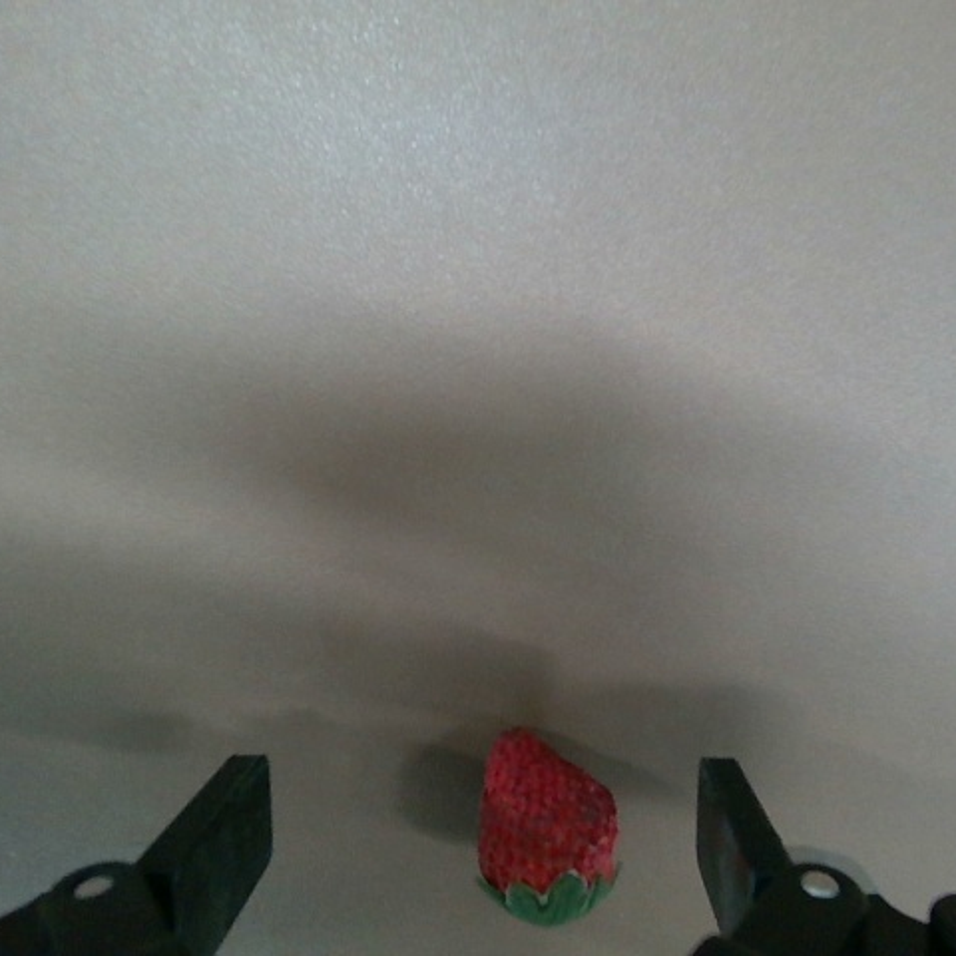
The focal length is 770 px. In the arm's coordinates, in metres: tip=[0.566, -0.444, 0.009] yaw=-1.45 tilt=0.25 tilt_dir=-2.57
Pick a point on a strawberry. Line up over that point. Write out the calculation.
Strawberry: pixel (548, 817)
Where the gripper would land: (485, 778)
Error right in the picture ≈ 0.011 m
Error up in the picture ≈ 0.007 m, ignoring height (the point only appears below the landing spot because of the viewpoint)
Picture right, in the arm's axes = (cos(yaw), sin(yaw)) = (cos(-1.45), sin(-1.45)) = (0.121, -0.993)
Picture up, in the arm's axes = (-sin(yaw), cos(yaw)) = (0.993, 0.121)
Move = error right × picture right + error up × picture up = 0.011 × (0.121, -0.993) + 0.007 × (0.993, 0.121) = (0.008, -0.010) m
Target = tip + move = (0.566, -0.444) + (0.008, -0.010) = (0.574, -0.454) m
Length of the move = √(0.008² + (-0.010)²) = 0.013 m
Lined up to begin with (within 0.02 m)? 0.013 < 0.02, so yes
